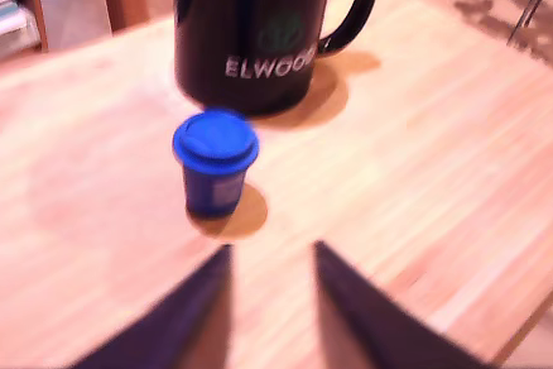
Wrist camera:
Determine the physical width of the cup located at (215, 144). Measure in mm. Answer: 31 millimeters
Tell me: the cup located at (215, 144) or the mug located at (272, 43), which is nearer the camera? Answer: the cup
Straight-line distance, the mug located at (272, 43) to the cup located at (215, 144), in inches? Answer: 2.9 inches
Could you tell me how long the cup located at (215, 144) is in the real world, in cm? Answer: 4.7 centimeters
